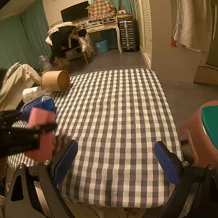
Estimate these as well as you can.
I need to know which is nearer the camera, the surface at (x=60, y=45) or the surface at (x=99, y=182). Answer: the surface at (x=99, y=182)
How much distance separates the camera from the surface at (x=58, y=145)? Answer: around 20.5 centimetres
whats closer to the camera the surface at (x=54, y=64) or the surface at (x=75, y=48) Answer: the surface at (x=75, y=48)
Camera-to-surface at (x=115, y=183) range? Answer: around 13.6 centimetres
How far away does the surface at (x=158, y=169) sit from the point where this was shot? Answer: around 13.4 centimetres
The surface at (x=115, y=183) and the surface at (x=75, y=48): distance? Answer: around 193.0 centimetres
